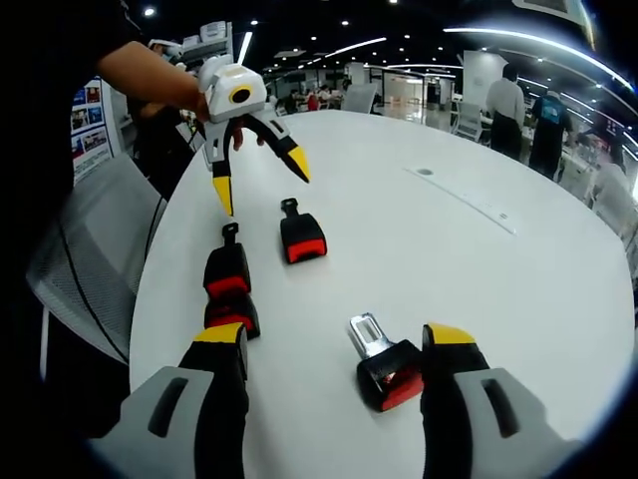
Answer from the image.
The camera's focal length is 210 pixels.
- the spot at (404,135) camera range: 80.4 centimetres
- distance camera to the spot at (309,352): 17.0 centimetres
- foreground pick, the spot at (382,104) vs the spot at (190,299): the spot at (190,299)
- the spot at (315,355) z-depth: 16.7 centimetres
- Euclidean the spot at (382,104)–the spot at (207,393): 633.9 centimetres
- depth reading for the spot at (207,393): 4.7 centimetres
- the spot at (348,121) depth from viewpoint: 106.5 centimetres
